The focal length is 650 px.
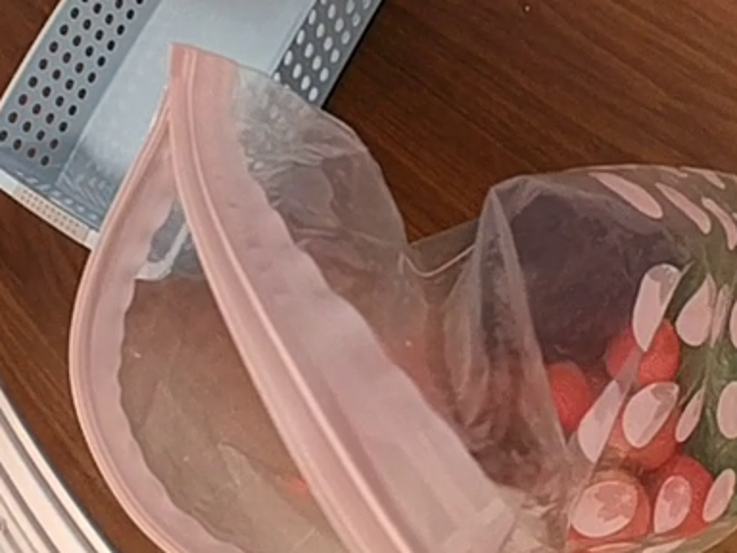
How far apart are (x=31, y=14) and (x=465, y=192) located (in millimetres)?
471

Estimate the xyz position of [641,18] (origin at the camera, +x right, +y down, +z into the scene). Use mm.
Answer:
(178, -168, 376)

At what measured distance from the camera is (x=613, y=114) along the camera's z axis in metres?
0.37

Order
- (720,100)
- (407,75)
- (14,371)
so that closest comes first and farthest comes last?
(720,100) < (407,75) < (14,371)

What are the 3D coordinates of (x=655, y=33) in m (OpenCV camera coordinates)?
(0.184, -0.156, 0.372)

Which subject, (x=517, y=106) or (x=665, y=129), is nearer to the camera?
(x=665, y=129)

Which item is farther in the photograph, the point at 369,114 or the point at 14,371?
the point at 14,371

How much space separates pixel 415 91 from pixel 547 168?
0.10 metres

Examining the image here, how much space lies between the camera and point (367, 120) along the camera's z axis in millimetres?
414

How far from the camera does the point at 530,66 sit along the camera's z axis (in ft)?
1.28

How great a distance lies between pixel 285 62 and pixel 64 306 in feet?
0.82

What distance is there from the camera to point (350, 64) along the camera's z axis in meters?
0.43

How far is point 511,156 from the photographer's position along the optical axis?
1.250 feet

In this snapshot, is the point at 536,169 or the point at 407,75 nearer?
the point at 536,169

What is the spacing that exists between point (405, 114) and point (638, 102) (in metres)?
0.15

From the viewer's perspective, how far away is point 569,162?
0.37 metres

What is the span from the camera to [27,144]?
0.44 meters

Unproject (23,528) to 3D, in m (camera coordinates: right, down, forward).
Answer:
(-0.261, 0.192, 0.421)

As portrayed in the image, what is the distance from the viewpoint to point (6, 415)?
0.45m

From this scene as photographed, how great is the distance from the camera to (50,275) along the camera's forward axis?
0.46m

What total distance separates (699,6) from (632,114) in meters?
0.10

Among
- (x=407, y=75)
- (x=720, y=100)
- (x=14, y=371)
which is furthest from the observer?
(x=14, y=371)

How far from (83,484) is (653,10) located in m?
0.51
